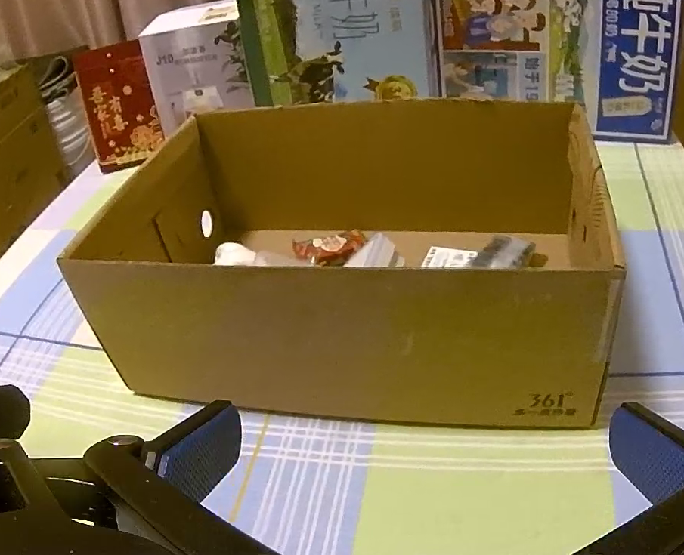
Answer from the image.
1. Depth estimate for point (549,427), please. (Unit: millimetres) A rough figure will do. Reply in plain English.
Maybe 325 millimeters.
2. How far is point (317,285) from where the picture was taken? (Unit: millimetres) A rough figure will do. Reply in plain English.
The camera is 286 millimeters from point (317,285).
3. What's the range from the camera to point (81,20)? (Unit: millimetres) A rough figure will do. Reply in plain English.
Approximately 1501 millimeters.
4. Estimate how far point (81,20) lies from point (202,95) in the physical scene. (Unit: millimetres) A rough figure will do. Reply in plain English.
It comes to 1230 millimeters.
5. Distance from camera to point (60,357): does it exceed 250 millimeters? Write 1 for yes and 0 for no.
1
